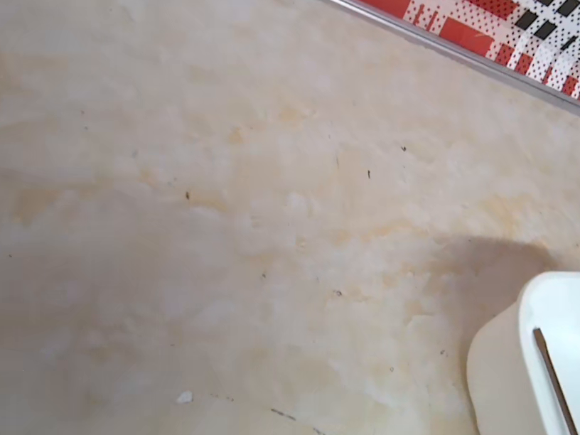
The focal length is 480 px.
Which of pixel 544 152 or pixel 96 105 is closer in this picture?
pixel 96 105

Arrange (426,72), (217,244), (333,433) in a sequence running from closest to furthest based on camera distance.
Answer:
1. (333,433)
2. (217,244)
3. (426,72)

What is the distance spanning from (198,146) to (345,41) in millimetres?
178

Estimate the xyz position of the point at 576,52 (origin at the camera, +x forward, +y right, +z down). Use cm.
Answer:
(53.3, 34.9, -18.8)

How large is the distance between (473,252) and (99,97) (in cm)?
26.5

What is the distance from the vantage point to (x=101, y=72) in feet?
0.985

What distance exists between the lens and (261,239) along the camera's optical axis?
0.933 feet

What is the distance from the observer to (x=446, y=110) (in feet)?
1.368

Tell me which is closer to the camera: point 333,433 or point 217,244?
point 333,433

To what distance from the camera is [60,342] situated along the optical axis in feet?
0.736

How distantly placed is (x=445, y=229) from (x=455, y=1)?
273 millimetres

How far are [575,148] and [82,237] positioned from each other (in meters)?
0.477

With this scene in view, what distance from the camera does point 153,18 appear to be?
33.7 cm

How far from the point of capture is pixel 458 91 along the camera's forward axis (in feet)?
1.443

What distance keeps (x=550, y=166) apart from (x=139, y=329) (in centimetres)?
40.0

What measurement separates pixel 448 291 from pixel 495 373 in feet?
0.235

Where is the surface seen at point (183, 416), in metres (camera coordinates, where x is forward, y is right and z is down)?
(0.226, -0.046, 0.084)

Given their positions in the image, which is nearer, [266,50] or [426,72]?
[266,50]

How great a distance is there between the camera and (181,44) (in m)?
0.335

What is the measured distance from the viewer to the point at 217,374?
23.9cm

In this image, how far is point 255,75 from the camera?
34.7cm

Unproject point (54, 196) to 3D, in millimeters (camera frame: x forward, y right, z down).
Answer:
(255, -111, -9)

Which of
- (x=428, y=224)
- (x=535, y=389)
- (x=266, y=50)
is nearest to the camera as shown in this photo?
(x=535, y=389)
